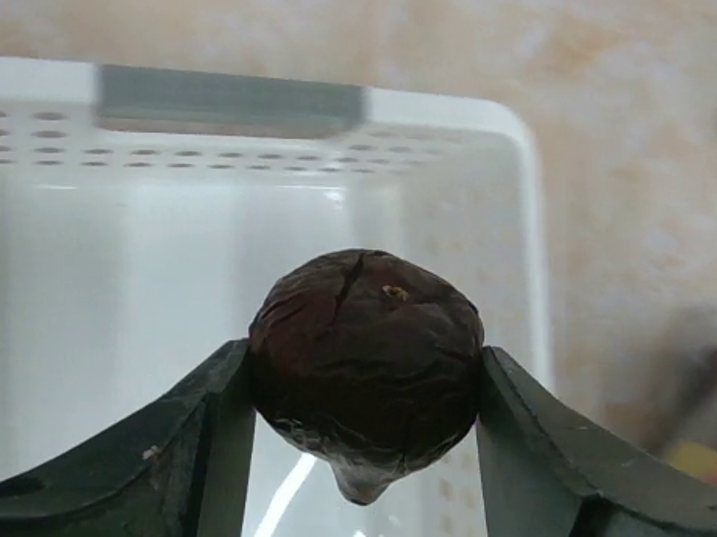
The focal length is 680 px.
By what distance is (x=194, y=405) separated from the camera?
0.342 ft

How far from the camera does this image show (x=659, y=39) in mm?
388

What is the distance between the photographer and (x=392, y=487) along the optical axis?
29.7 centimetres

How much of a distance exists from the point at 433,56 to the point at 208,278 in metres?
0.15

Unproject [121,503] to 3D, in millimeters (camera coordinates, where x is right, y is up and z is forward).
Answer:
(-24, -23, 67)

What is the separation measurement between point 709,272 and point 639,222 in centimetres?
6.2

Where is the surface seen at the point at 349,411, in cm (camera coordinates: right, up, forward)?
(-0.2, -2.7, 12.7)

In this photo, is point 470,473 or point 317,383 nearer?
point 317,383

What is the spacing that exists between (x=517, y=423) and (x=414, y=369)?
0.03m

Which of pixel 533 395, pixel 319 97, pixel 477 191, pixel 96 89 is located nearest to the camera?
pixel 533 395

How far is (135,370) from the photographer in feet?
0.84

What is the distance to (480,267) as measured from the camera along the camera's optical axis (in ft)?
0.85

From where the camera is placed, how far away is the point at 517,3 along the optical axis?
13.60 inches

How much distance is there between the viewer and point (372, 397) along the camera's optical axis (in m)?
0.13

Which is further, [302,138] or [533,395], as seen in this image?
[302,138]

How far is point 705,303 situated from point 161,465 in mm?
384

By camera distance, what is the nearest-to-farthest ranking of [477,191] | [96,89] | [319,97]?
[96,89]
[319,97]
[477,191]

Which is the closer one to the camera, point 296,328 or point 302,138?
point 296,328

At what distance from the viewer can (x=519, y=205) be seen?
0.24 metres

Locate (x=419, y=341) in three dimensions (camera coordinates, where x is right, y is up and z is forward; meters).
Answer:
(0.012, -0.014, 0.130)

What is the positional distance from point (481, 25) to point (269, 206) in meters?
0.15

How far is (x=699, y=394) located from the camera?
15.04 inches

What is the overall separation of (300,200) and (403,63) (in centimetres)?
8.5
